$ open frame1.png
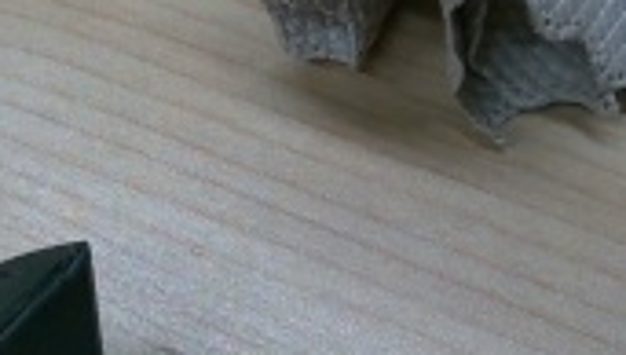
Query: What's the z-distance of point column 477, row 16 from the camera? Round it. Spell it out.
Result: Four inches.
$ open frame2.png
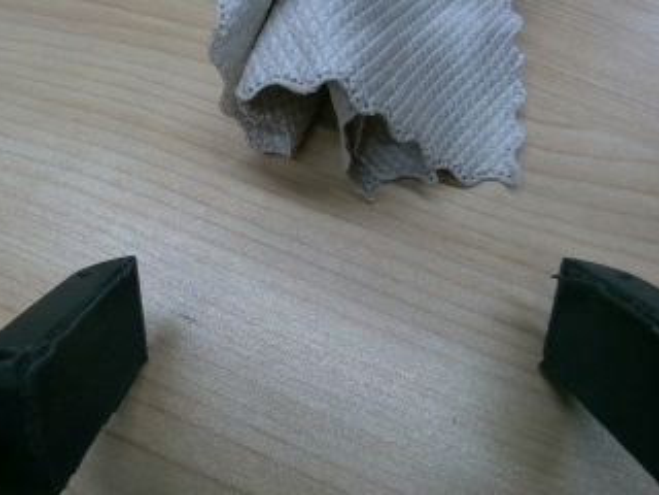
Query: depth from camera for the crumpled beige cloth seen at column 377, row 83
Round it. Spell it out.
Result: Four inches.
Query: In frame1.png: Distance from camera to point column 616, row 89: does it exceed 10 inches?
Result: No.
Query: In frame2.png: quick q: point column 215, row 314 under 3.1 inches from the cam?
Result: No.
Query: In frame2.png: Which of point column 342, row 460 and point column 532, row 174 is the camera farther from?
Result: Point column 532, row 174.
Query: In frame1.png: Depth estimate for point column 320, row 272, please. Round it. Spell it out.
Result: Four inches.
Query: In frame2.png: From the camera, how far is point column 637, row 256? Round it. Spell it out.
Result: Four inches.
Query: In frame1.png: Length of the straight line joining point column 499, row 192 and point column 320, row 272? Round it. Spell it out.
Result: One inch.
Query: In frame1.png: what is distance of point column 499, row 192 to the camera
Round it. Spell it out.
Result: Four inches.
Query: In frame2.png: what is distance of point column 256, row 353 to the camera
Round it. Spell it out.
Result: Four inches.
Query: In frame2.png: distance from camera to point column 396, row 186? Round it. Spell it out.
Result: Five inches.
